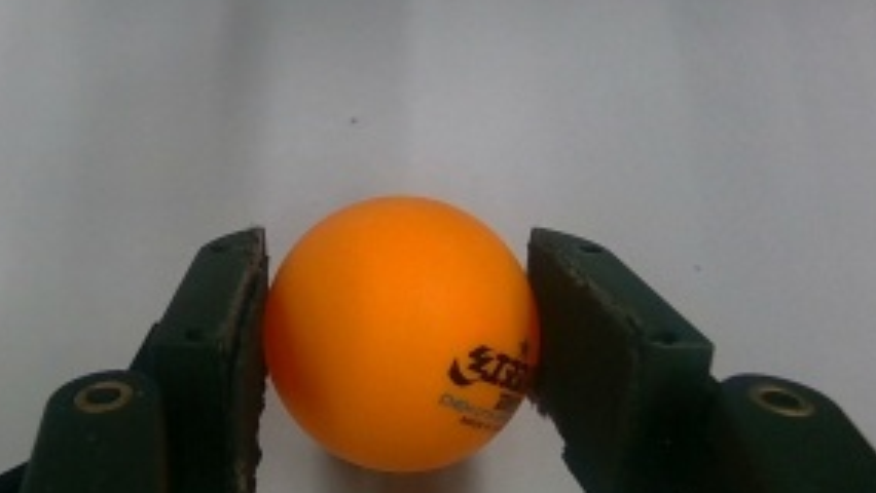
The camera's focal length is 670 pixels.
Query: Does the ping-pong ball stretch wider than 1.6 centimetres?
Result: Yep.
